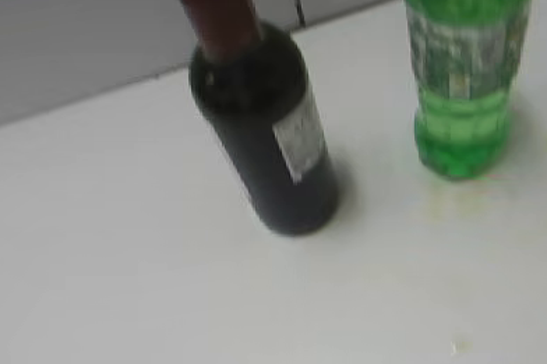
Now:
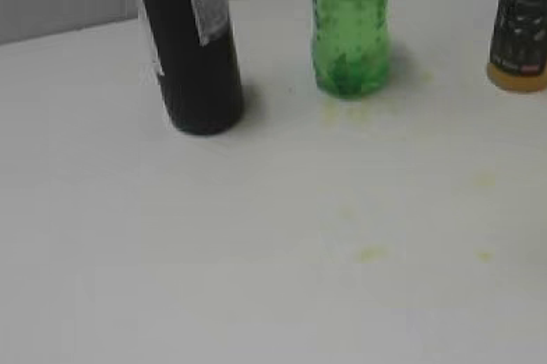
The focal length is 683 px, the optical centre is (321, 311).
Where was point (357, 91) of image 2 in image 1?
[469, 175]
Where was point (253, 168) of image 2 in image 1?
[351, 284]
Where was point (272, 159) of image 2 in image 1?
[372, 272]
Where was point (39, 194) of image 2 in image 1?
[134, 320]
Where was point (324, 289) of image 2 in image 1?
out of view
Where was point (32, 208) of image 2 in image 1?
[129, 339]
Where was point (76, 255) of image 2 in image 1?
out of view
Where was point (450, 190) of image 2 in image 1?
out of view
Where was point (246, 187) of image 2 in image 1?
[345, 312]
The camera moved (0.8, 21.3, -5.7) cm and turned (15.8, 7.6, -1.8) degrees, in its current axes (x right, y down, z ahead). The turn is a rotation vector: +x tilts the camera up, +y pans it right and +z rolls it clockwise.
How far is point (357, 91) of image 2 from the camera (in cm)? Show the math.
Match in image 1: (469, 175)
Lens distortion: small
With the camera's turn undone = (469, 175) rotated by (-15.8, -7.6, 1.8) degrees = (375, 369)
Parallax in y = 369 − 91 = 278 px
Pixels from centre = 369 − 311 = 58 px
Depth = (focal length × move down − pixels from centre × move ahead) / parallax = (683 × 21.3 − 58 × (-5.7)) / 278 = (14547.9 − (-330.6)) / 278 = 14878.5 / 278 = 53.5 cm
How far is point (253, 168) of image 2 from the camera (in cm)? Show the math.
Match in image 1: (351, 284)
Lens distortion: small
With the camera's turn undone = (351, 284) rotated by (-15.8, -7.6, 1.8) degrees = (257, 475)
Parallax in y = 475 − 168 = 307 px
Pixels from centre = 475 − 311 = 164 px
Depth = (focal length × move down − pixels from centre × move ahead) / parallax = (683 × 21.3 − 164 × (-5.7)) / 307 = (14547.9 − (-934.8)) / 307 = 15482.7 / 307 = 50.4 cm
